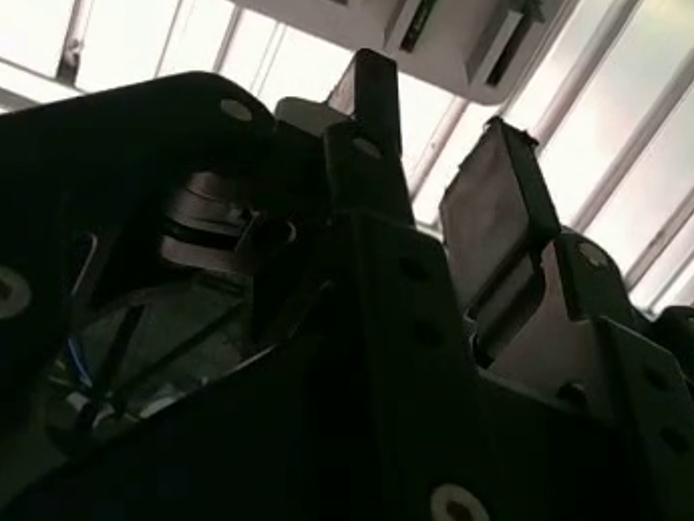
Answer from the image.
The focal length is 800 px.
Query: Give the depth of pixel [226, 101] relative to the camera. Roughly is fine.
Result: About 4 inches.
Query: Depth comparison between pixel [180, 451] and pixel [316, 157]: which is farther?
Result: Pixel [316, 157].
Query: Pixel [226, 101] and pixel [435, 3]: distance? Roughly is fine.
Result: About 7 inches.
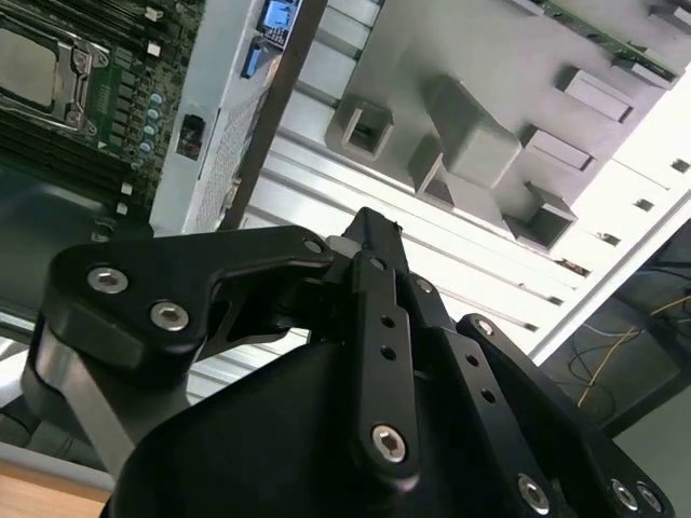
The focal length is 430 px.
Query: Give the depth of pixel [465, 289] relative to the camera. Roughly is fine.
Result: About 17 inches.
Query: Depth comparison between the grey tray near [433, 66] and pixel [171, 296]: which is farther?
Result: The grey tray near [433, 66].
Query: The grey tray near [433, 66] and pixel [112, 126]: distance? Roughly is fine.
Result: About 10 inches.
